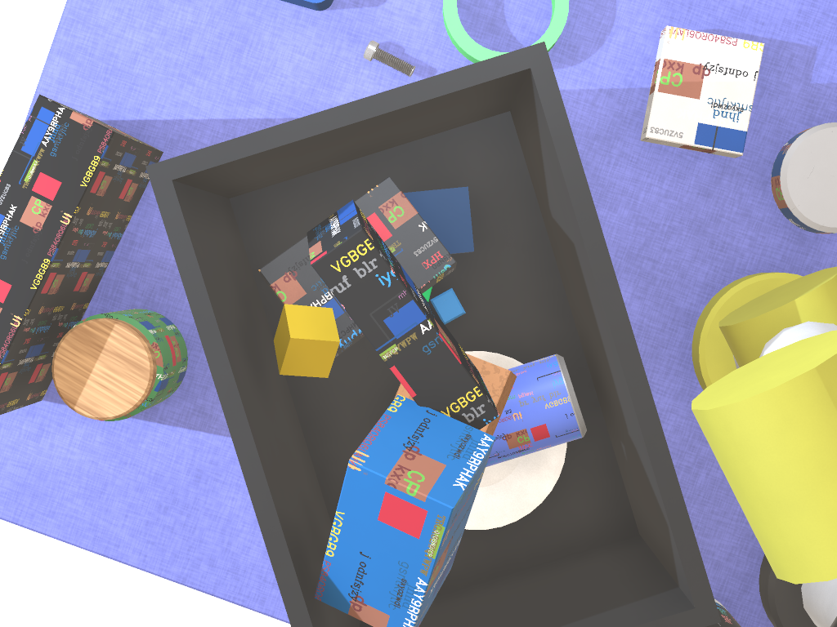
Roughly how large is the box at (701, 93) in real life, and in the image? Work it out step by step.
Actual span ≈ 8.9 cm
Edges: (691, 149), (713, 34)
Span in pixels = sqrt((713 - 691)^2 + (149 - 34)^2) = 117 px
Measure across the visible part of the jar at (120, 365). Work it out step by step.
Actual span ≈ 7.7 cm
Edges: (95, 315), (143, 410)
Span in pixels = sqrt((143 - 95)^2 + (410 - 315)^2) = 106 px
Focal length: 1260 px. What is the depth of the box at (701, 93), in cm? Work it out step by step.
Distance from the camera = focal length * actual span / span in pixels = 1260 * 8.9 / 117 = 95.8 cm
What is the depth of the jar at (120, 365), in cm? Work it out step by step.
Distance from the camera = focal length * actual span / span in pixels = 1260 * 7.7 / 106 = 91.5 cm
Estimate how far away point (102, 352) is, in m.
0.892
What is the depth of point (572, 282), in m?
0.923
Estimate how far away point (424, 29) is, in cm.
99.6
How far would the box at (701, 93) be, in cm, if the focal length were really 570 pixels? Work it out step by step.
Distance from the camera = focal length * actual span / span in pixels = 570 * 8.9 / 117 = 43.4 cm
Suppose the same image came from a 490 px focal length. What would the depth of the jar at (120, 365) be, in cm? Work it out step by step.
Distance from the camera = focal length * actual span / span in pixels = 490 * 7.7 / 106 = 35.6 cm
